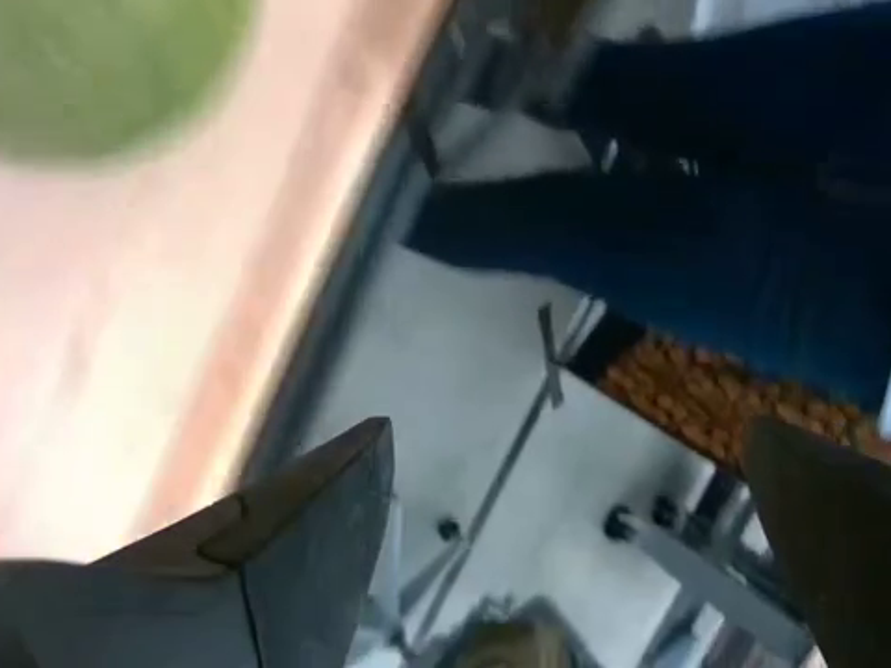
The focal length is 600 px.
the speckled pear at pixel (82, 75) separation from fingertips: 12.8 centimeters
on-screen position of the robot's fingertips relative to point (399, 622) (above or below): above
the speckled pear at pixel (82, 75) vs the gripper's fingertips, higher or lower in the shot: higher
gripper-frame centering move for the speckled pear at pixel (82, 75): left 10.2 centimeters, then up 6.5 centimeters
